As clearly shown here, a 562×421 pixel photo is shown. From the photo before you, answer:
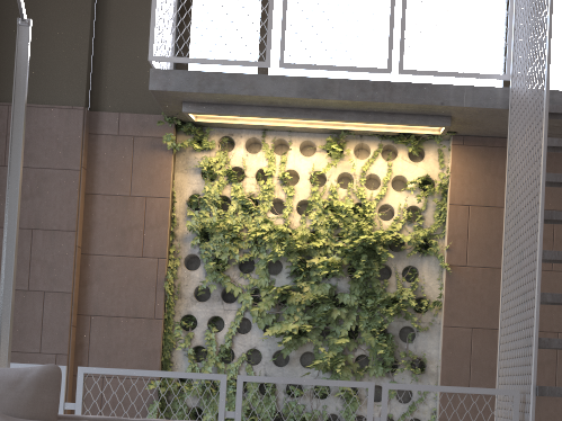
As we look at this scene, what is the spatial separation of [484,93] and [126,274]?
321cm

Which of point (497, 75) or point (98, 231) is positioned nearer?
point (497, 75)

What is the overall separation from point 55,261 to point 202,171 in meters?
1.42

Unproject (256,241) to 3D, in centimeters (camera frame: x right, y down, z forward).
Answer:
(-21, 27, 838)

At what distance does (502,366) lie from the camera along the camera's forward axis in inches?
267

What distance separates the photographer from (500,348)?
6.92 meters

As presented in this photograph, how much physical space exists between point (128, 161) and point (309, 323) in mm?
2003

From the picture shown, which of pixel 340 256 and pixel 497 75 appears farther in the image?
pixel 340 256

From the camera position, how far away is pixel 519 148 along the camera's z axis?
266 inches

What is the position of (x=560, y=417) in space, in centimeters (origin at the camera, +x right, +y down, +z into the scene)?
(226, 166, 776)

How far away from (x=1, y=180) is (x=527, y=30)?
4326 millimetres

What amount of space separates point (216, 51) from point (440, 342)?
3.11 meters

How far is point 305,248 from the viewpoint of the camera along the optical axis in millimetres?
8179

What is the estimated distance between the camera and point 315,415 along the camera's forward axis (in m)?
8.04

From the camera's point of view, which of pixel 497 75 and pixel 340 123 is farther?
pixel 340 123

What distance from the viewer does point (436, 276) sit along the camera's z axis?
26.9 ft

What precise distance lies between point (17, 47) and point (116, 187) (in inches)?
127

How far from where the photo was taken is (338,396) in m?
8.06

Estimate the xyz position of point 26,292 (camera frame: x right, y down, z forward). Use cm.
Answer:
(-206, 67, 812)

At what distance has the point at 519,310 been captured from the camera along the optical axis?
20.6 feet

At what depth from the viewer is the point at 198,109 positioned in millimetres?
7822
